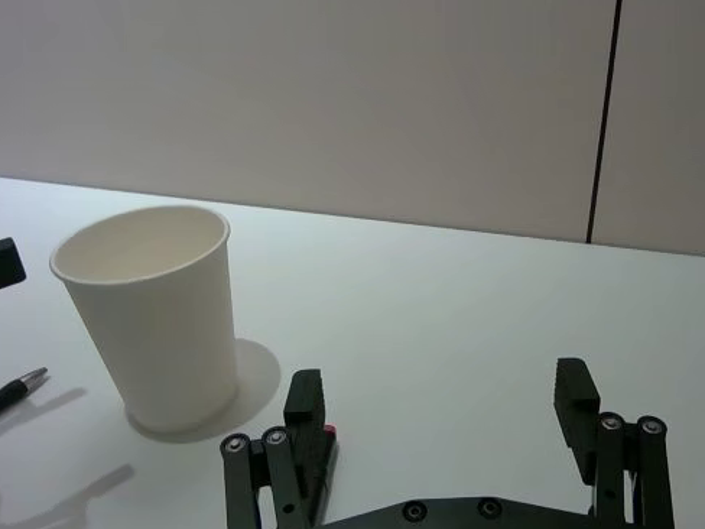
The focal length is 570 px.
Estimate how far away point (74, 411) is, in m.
0.35
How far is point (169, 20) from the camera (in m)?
0.52
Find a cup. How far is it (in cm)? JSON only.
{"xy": [156, 315], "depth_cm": 27.8}
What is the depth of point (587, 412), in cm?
14.4
